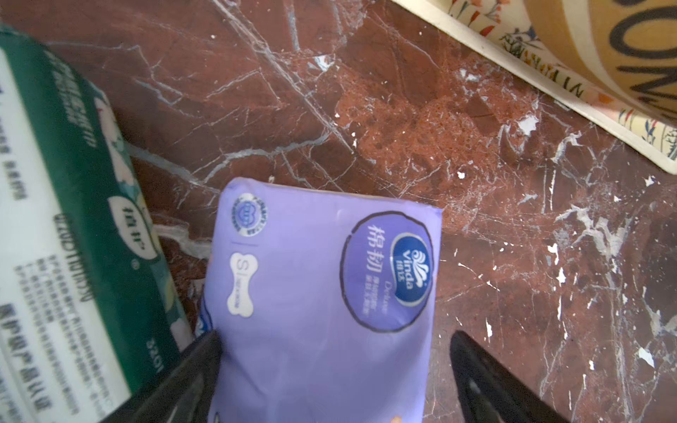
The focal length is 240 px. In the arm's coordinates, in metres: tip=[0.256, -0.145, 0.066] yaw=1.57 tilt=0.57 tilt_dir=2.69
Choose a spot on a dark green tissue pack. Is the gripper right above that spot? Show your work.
Dark green tissue pack: pixel (73, 205)
Going straight down, the gripper lands at: (337, 344)
Gap right in the image ≈ -0.090 m
Gap up in the image ≈ 0.052 m
Image right, in the arm's axes = (cos(yaw), sin(yaw)) = (cos(1.57), sin(1.57)) = (0.001, 1.000)
Image up, in the arm's axes = (-sin(yaw), cos(yaw)) = (-1.000, 0.001)
Move = gap right × image right + gap up × image up = -0.090 × (0.001, 1.000) + 0.052 × (-1.000, 0.001) = (-0.052, -0.090) m
New position = tip + move = (0.256, -0.145) + (-0.052, -0.090) = (0.204, -0.235) m
Distance to move = √((-0.052)² + (-0.090)²) = 0.104 m
Lined up (within 0.02 m)? 0.104 ≥ 0.02, so no
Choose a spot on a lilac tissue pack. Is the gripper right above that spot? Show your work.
Lilac tissue pack: pixel (322, 278)
Going straight down, the gripper lands at: (337, 344)
Gap right in the image ≈ -0.008 m
Gap up in the image ≈ 0.027 m
Image right, in the arm's axes = (cos(yaw), sin(yaw)) = (cos(1.57), sin(1.57)) = (0.001, 1.000)
Image up, in the arm's axes = (-sin(yaw), cos(yaw)) = (-1.000, 0.001)
Move = gap right × image right + gap up × image up = -0.008 × (0.001, 1.000) + 0.027 × (-1.000, 0.001) = (-0.027, -0.008) m
New position = tip + move = (0.256, -0.145) + (-0.027, -0.008) = (0.229, -0.153) m
Distance to move = √((-0.027)² + (-0.008)²) = 0.028 m
Lined up (within 0.02 m)? 0.028 ≥ 0.02, so no
